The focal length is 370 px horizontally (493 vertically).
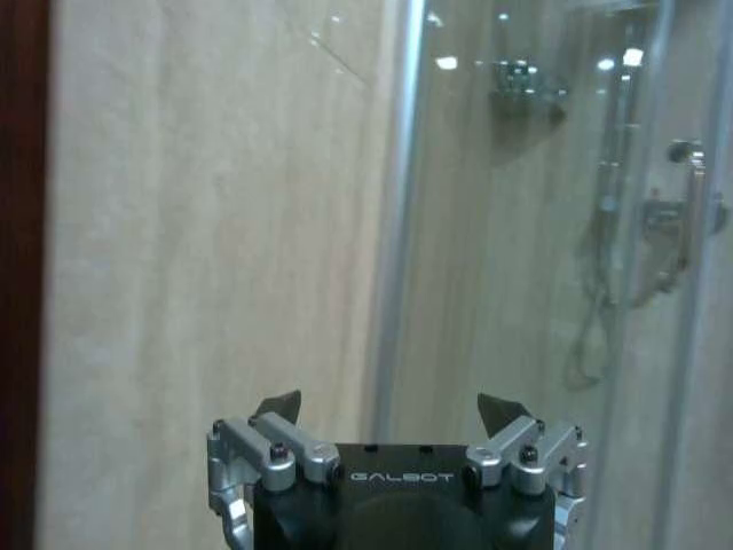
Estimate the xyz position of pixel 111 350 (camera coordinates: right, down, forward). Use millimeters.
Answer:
(-246, 50, 355)

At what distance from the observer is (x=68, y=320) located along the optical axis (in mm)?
326

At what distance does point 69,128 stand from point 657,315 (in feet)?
2.908

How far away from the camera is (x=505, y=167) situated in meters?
0.680

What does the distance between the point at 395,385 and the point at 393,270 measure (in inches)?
6.47

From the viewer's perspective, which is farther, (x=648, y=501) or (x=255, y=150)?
(x=648, y=501)

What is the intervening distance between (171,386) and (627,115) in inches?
29.44

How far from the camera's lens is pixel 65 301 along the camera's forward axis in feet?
1.060

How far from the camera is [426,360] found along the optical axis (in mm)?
704

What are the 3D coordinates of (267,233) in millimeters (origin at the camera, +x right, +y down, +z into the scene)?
(-133, -45, 485)

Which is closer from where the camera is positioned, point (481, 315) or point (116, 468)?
point (116, 468)

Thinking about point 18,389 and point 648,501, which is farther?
point 648,501

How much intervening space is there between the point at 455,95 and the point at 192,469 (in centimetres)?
57.1

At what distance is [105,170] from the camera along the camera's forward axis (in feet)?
1.107

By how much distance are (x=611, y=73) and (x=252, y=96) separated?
58.2 centimetres

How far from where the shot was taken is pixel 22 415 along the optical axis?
0.936ft

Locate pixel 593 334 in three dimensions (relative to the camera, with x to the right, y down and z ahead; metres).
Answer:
(0.401, 0.073, 0.673)

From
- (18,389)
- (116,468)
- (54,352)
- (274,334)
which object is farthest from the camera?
(274,334)

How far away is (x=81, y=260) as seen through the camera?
32.9 centimetres

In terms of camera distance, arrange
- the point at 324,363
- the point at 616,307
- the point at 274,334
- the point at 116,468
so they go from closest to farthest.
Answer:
the point at 116,468
the point at 274,334
the point at 324,363
the point at 616,307

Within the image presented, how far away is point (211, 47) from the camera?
0.404 metres

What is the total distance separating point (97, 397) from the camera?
1.149 ft

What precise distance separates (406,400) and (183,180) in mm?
486
